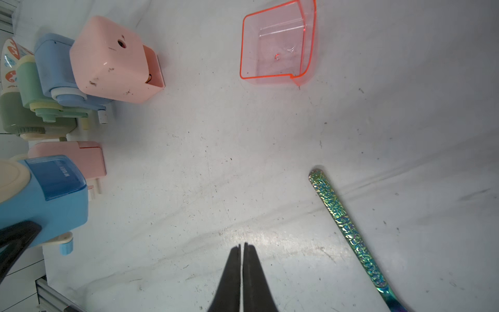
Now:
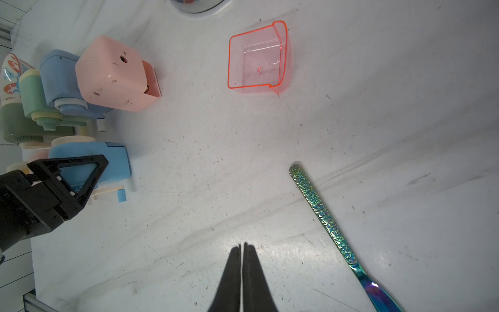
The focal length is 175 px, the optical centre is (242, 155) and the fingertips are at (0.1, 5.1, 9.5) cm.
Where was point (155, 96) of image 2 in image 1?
[158, 86]
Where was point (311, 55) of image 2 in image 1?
[342, 39]
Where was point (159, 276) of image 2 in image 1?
[164, 276]
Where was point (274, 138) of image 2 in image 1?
[291, 138]
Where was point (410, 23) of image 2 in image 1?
out of view
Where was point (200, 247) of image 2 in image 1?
[206, 251]
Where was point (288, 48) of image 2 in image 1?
[315, 30]
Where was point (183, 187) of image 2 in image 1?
[188, 187]
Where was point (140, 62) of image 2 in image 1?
[141, 48]
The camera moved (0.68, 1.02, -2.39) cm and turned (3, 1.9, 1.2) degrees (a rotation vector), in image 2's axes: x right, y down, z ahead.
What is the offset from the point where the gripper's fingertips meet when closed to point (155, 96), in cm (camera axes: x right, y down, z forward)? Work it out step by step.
Match in image 1: (158, 86)
Lens distortion: small
Corrected for the turn = (158, 86) rotated by (-3, -1.9, -1.2) degrees = (151, 97)
Parallax in x = 151 - 155 = -4 px, too small to triangulate
Depth by eye ≈ 25.3 cm
Right of the camera ≈ -12.6 cm
Down from the camera ≈ -8.1 cm
Offset = (right, down, depth) - fingertips = (-12.6, -8.1, 25.3) - (0.1, 5.1, 9.5) = (-12.7, -13.2, 15.8) cm
Is that point where the fingertips would close? no
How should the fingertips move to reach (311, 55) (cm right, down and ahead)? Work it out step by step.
Match in image 1: (342, 39)
Lens distortion: small
Corrected for the turn = (342, 39) rotated by (-3, -1.9, -1.2) degrees = (329, 52)
Parallax in x = 329 - 311 = 18 px
Pixels from centre = 329 - 242 = 87 px
Depth = (focal length * move right - pixels from centre * move ahead) / parallax = (175 * 0.68 - 87 * (-2.39)) / 18 = (119 - (-207.93)) / 18 = 326.93 / 18 = 18.2 cm
Right of the camera ≈ 7.2 cm
Down from the camera ≈ -9.7 cm
Offset = (right, down, depth) - fingertips = (7.2, -9.7, 18.2) - (0.1, 5.1, 9.5) = (7.1, -14.8, 8.7) cm
Is that point where the fingertips would close? no
